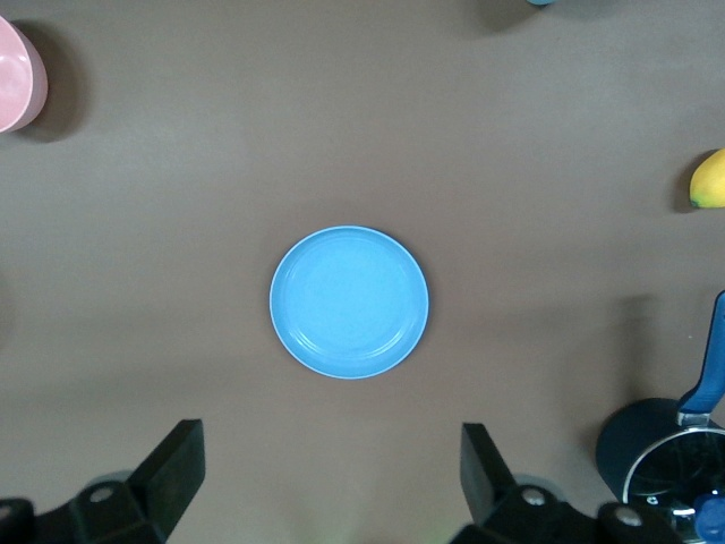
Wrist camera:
<question>How far must I push the gripper forward so the fingertips line up with the blue plate at [348, 294]?</question>
<answer>400 millimeters</answer>
<question>Within 27 millimeters, is the end effector aimed at the blue plate at [348, 294]? True or false?</question>
<answer>True</answer>
